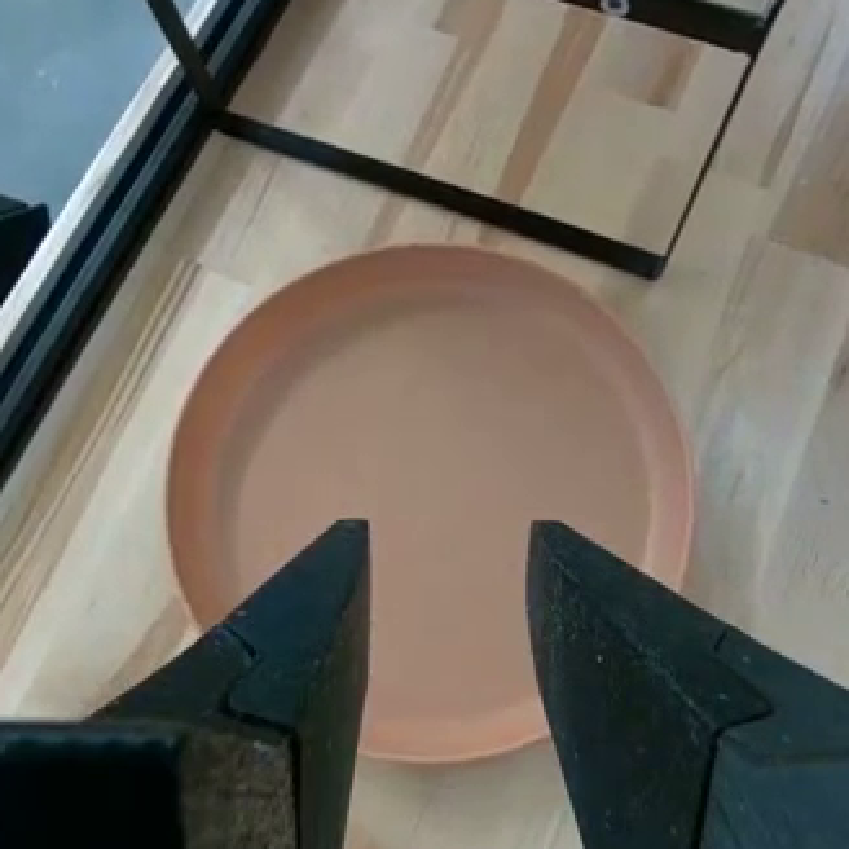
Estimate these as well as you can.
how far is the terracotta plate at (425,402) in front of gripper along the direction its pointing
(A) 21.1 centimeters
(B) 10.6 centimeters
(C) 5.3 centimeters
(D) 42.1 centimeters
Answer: A
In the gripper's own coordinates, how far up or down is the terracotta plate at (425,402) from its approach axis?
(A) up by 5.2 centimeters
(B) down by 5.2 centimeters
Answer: B
